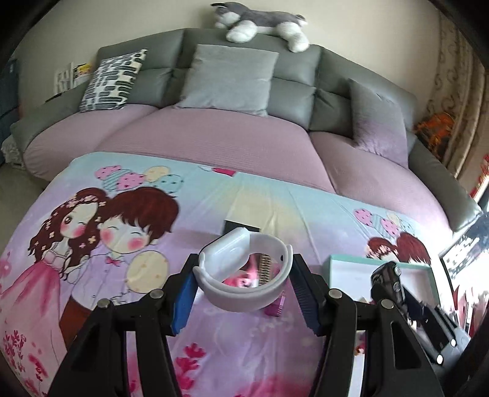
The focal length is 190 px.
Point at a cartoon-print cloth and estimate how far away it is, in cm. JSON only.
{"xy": [118, 222], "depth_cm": 26.0}
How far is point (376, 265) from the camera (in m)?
0.251
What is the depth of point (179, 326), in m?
0.070
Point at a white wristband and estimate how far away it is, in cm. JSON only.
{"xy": [219, 259], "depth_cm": 11.2}
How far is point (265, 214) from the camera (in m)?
0.327
